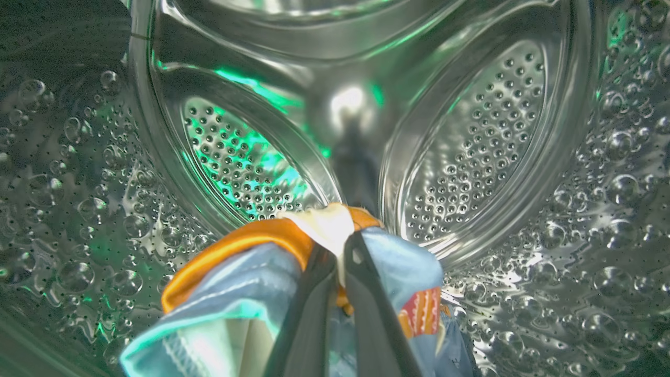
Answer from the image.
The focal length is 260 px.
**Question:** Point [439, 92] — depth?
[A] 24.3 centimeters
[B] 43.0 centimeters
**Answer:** A

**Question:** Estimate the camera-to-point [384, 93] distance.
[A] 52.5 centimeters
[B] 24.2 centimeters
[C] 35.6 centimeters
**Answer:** B

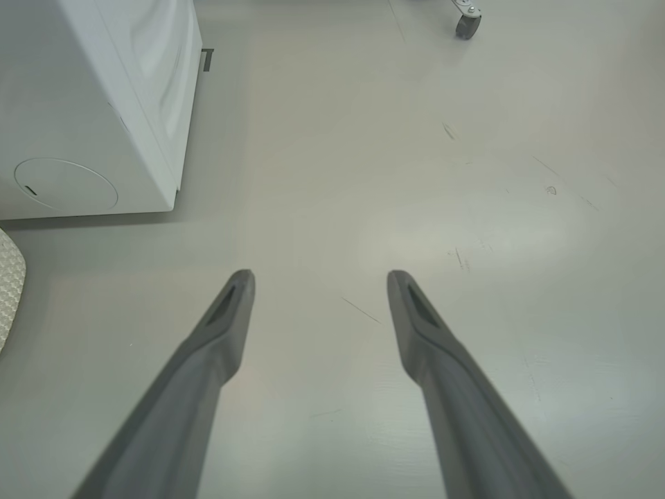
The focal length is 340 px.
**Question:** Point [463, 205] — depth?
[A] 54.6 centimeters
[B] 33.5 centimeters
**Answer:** A

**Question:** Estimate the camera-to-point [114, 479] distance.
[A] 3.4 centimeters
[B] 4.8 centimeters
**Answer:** B

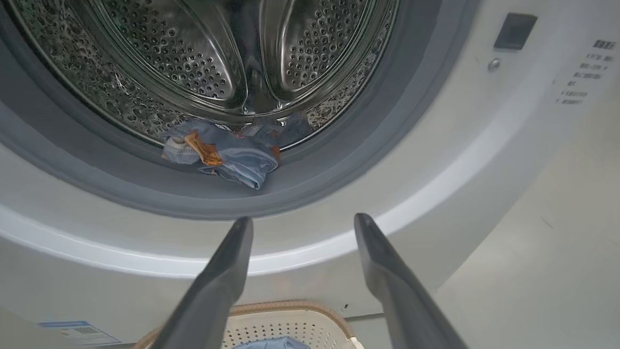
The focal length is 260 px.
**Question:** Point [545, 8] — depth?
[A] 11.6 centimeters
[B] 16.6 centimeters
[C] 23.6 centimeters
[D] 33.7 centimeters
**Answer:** B

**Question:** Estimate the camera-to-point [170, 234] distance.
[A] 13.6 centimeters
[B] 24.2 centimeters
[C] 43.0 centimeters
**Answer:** B

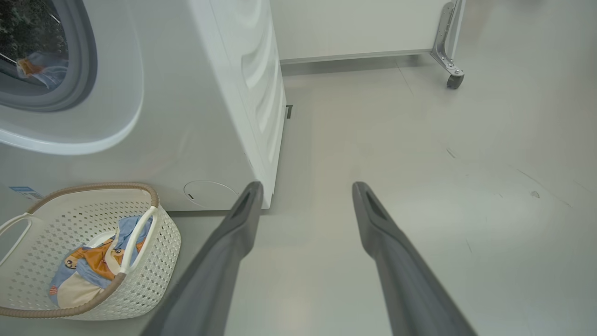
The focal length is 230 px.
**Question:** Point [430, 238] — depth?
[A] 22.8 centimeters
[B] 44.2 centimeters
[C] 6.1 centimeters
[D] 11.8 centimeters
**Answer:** B

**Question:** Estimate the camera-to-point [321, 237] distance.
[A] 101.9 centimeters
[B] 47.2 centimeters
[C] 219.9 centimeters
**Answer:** B

